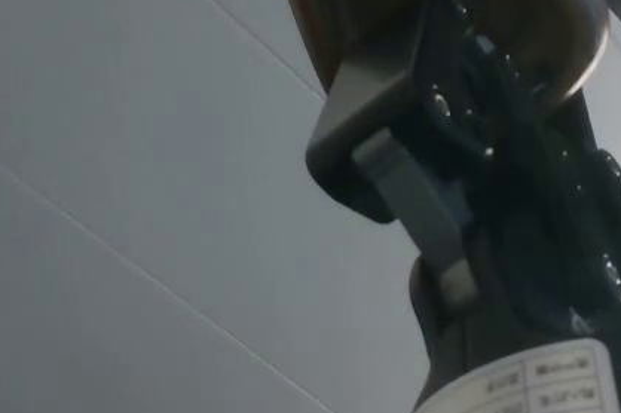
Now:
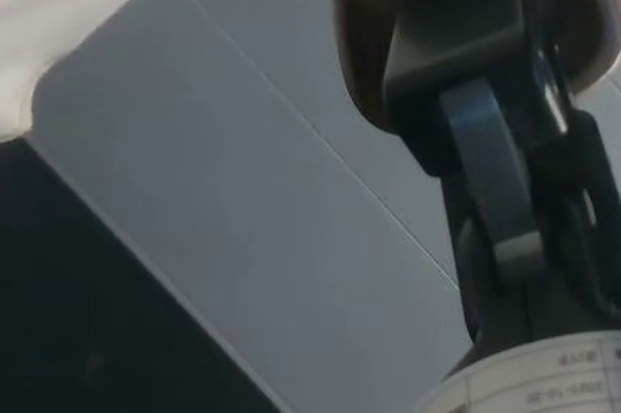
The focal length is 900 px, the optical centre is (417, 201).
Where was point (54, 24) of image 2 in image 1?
out of view
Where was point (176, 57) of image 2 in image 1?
out of view
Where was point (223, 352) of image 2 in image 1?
out of view
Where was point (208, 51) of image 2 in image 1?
out of view
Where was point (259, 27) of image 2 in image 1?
out of view
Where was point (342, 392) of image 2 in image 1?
out of view
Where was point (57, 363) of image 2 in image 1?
out of view
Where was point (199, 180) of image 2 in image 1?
out of view
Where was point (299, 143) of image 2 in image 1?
[11, 201]
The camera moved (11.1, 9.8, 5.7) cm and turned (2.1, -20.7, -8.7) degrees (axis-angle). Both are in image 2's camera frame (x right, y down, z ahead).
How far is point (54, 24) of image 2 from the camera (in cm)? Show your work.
Match in image 1: out of view, so can't triangulate
Depth ≈ 75.9 cm
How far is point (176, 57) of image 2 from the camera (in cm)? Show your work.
Match in image 1: out of view, so can't triangulate
Depth ≈ 152.1 cm
